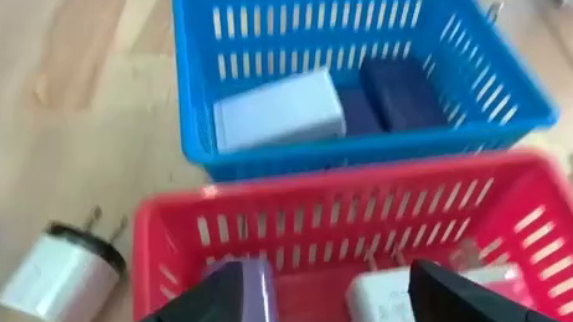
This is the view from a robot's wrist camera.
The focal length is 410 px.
<question>If the purple-and-white block located at <253, 308> rolls and bumps the flat white block located at <399, 318>, does the flat white block located at <399, 318> get pushed left or right as the camera sees it?</question>
<answer>right</answer>
<question>An instruction says 'move ___ from the purple-and-white block located at <253, 308> to reach the flat white block located at <399, 318>' in the camera's view. Which word would make it wrong, right or left?</question>
<answer>left</answer>
<question>Which of the pale lavender block located at <278, 110> or the purple-and-white block located at <253, 308> has the larger y coordinate if y increases upward in the image?</question>
<answer>the pale lavender block</answer>
